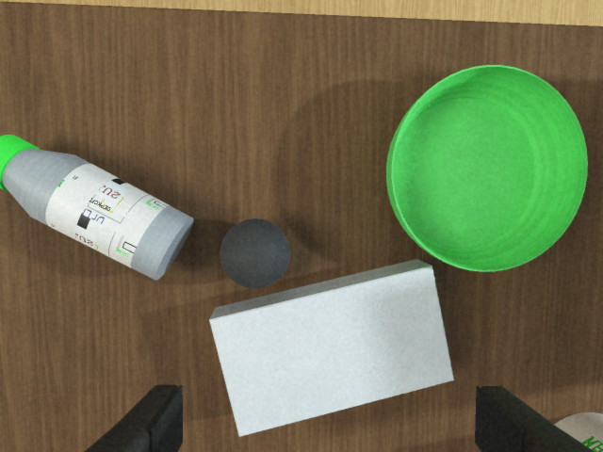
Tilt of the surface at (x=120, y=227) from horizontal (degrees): 5
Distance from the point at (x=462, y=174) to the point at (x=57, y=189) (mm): 244
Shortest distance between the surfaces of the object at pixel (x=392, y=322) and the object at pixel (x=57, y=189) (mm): 39
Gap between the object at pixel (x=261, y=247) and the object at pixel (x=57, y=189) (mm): 22
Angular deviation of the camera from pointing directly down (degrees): 6
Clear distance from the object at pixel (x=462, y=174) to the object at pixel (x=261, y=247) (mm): 67
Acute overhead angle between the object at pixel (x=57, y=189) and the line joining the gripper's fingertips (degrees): 29
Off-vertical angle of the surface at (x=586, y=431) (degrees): 1
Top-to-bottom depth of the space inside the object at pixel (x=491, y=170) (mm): 31
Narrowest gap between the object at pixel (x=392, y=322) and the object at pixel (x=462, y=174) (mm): 6
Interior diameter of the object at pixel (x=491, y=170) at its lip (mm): 119
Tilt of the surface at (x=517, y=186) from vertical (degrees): 90
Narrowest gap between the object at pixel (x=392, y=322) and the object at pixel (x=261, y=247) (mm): 11
